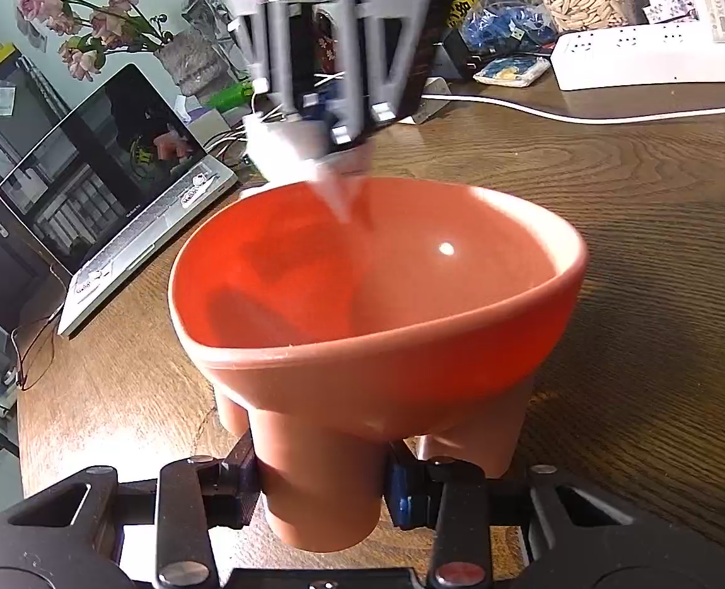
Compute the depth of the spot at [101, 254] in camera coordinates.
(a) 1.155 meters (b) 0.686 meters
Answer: b
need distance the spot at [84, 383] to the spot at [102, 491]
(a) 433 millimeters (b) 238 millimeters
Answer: a
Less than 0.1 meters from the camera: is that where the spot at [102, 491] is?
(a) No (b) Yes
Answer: b
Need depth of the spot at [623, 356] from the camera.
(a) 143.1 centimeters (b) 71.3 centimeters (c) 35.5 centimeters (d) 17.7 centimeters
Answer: d
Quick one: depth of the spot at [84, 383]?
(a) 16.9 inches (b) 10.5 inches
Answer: a
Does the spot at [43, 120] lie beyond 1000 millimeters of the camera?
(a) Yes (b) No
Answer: a
